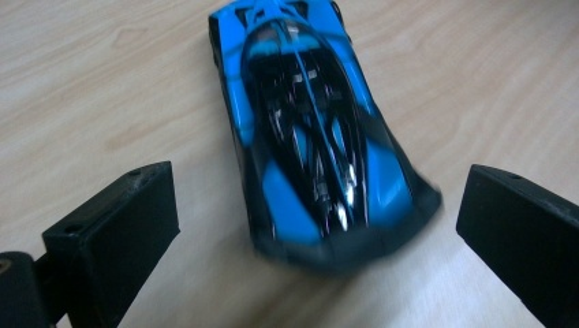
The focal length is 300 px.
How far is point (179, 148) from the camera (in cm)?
14.2
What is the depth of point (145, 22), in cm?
17.2
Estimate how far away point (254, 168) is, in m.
0.109
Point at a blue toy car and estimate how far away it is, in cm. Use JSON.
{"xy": [340, 201], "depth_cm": 10.1}
